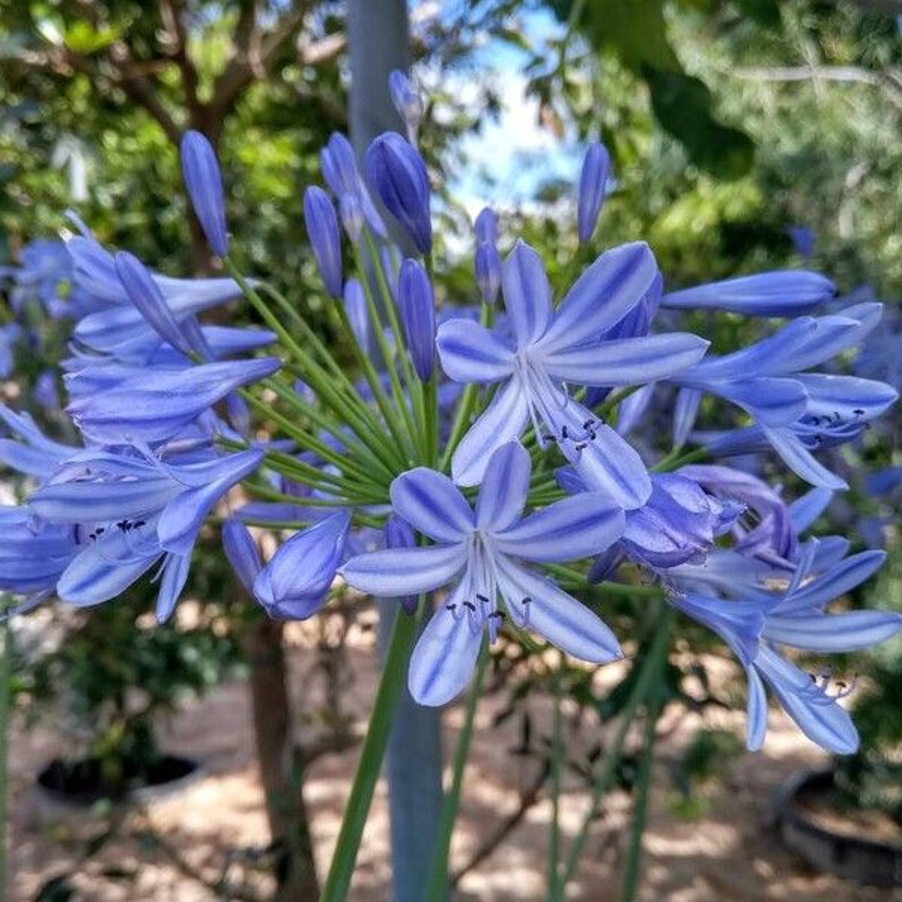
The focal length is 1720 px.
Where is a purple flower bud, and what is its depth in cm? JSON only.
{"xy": [205, 188], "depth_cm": 34.9}
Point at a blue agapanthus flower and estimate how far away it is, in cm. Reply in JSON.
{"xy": [489, 569], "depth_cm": 31.3}
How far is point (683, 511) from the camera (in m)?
0.299
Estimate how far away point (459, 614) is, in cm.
30.7
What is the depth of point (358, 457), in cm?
34.1
